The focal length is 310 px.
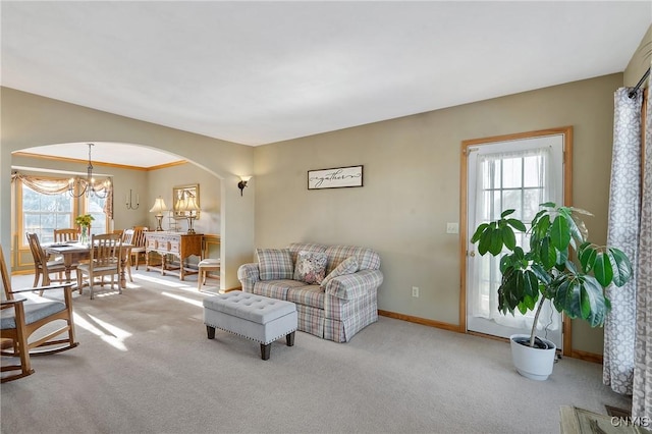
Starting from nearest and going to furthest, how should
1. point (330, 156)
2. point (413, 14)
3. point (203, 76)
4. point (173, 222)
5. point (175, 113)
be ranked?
point (413, 14) → point (203, 76) → point (175, 113) → point (330, 156) → point (173, 222)

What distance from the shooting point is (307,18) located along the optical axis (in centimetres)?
193

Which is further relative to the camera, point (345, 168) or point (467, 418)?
point (345, 168)

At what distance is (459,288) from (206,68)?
3360 mm

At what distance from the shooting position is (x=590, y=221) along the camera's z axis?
2.79 meters

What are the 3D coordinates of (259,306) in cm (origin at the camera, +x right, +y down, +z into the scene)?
(-66, 88, 302)

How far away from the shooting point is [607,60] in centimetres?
246

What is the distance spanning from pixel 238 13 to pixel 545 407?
3.30 m

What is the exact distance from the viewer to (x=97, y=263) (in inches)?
190

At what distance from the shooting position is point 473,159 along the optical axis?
3385 millimetres

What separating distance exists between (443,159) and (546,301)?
5.81ft

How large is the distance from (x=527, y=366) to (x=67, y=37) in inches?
166

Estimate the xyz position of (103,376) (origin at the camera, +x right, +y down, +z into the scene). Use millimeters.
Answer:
(-1783, 1277, 2447)

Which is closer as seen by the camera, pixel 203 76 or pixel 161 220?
pixel 203 76

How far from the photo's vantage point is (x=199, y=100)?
3.31 meters

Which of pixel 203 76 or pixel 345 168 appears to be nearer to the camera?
pixel 203 76

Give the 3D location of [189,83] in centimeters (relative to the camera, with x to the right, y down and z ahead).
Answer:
(-128, -126, 288)

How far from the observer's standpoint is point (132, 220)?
26.2ft

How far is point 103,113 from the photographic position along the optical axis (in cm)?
364

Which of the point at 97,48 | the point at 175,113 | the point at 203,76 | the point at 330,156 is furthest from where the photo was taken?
the point at 330,156

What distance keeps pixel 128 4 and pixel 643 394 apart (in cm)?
375

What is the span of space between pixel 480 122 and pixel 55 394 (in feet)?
14.6

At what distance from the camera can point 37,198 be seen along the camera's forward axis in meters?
6.83
